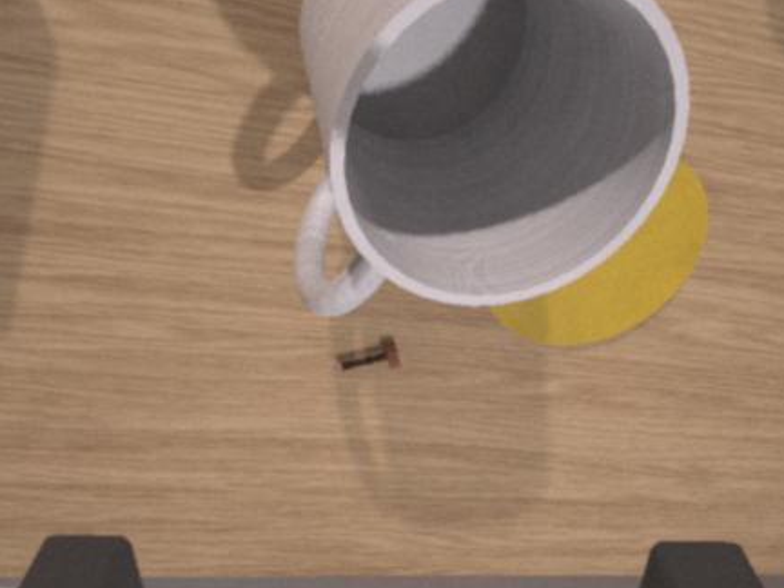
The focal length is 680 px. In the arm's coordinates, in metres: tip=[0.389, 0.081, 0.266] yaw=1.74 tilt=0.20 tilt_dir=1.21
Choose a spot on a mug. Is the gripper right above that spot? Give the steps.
Mug: at (480, 109)
Spot straight below the gripper: (299, 87)
Gap right in the picture: about 0.064 m
Gap up in the picture: about -0.010 m
Picture right, in the arm's axes = (cos(yaw), sin(yaw)) = (cos(1.74), sin(1.74)) = (-0.168, 0.986)
Picture up, in the arm's axes = (-sin(yaw), cos(yaw)) = (-0.986, -0.168)
Move = gap right * picture right + gap up * picture up = 0.064 * (-0.168, 0.986) + (-0.010) * (-0.986, -0.168) = (-0.001, 0.065) m
New position = tip + move = (0.389, 0.081) + (-0.001, 0.065) = (0.388, 0.146) m
Length of the move = sqrt((-0.001)^2 + 0.065^2) = 0.065 m
Lined up (within 0.02 m)? 0.065 >= 0.02, so no
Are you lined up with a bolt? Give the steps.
Bolt: at (374, 360)
Spot straight below the gripper: (299, 87)
Gap right in the picture: about 0.025 m
Gap up in the picture: about -0.121 m
Picture right, in the arm's axes = (cos(yaw), sin(yaw)) = (cos(1.74), sin(1.74)) = (-0.168, 0.986)
Picture up, in the arm's axes = (-sin(yaw), cos(yaw)) = (-0.986, -0.168)
Move = gap right * picture right + gap up * picture up = 0.025 * (-0.168, 0.986) + (-0.121) * (-0.986, -0.168) = (0.115, 0.045) m
New position = tip + move = (0.389, 0.081) + (0.115, 0.045) = (0.504, 0.126) m
Length of the move = sqrt(0.115^2 + 0.045^2) = 0.123 m
Lined up (within 0.02 m)? 0.123 >= 0.02, so no
